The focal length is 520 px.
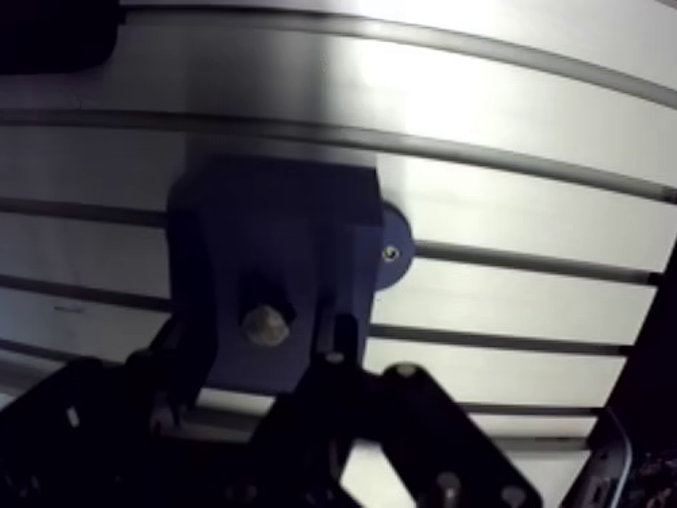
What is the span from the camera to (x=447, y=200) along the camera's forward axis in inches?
9.42

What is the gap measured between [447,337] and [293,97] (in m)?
0.150

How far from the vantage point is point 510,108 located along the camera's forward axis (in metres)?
0.218

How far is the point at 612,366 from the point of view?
280mm

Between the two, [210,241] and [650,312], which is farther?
[650,312]

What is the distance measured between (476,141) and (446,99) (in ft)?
0.078

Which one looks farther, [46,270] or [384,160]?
[46,270]

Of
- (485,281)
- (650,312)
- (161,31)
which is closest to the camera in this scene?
(161,31)

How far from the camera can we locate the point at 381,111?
22.1 centimetres

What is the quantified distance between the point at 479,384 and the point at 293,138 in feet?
0.565

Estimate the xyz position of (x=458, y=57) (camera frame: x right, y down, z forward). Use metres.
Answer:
(0.052, -0.086, 0.210)

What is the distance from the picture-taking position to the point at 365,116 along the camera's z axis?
0.222m

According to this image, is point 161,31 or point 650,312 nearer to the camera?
point 161,31

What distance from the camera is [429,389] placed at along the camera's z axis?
0.116 m

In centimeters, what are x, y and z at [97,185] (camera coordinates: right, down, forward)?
(-12.1, -3.5, 23.9)

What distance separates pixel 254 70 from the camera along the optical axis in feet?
0.704

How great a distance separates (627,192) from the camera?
23.7cm

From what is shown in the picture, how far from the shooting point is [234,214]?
0.563ft

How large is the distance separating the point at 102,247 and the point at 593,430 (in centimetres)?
33.0

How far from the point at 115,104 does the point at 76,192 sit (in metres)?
0.052

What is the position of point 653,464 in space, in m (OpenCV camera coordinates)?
(1.181, 0.787, 1.567)

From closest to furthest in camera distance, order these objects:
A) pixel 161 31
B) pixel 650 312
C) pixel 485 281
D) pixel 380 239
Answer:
pixel 380 239 < pixel 161 31 < pixel 485 281 < pixel 650 312

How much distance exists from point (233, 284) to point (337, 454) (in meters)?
0.087
